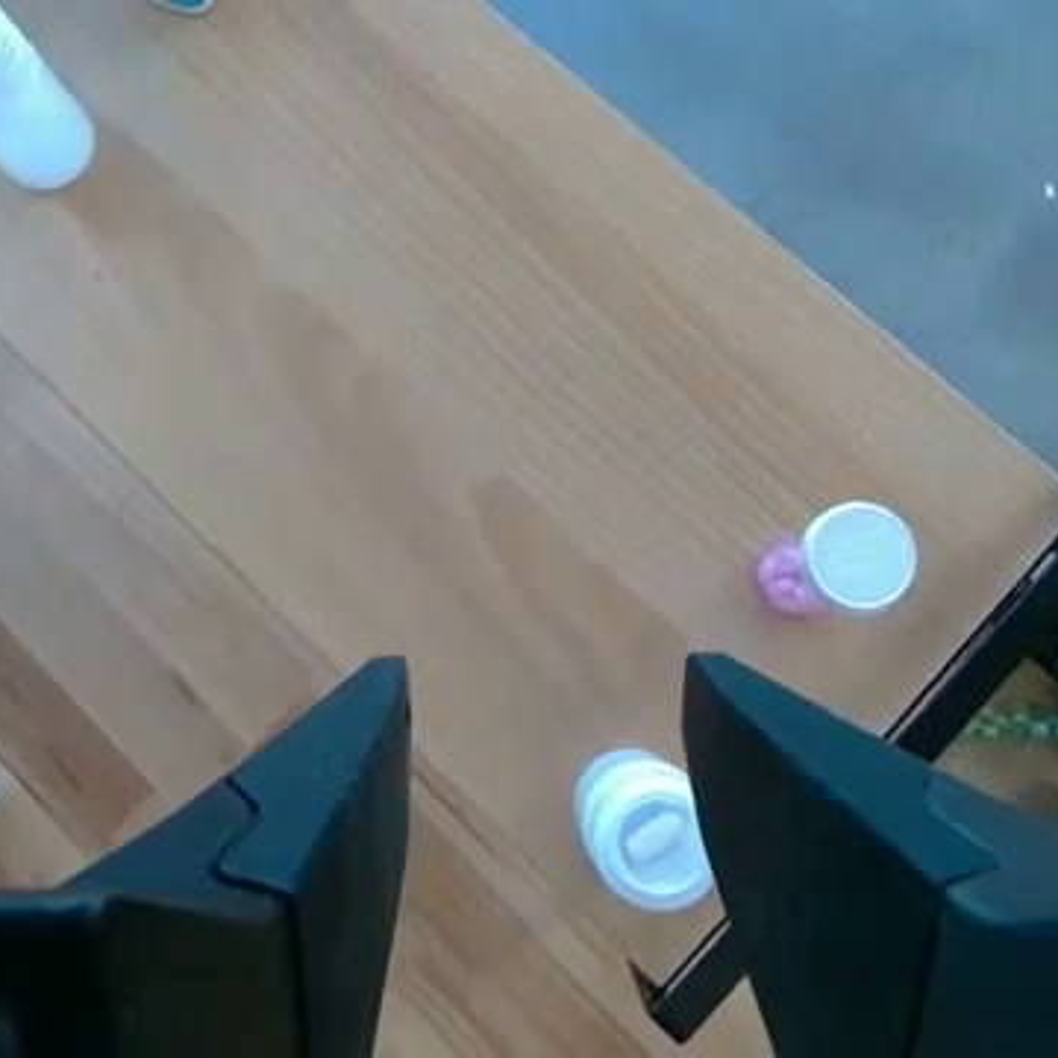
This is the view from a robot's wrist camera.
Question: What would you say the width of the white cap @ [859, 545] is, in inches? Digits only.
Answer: 1.0

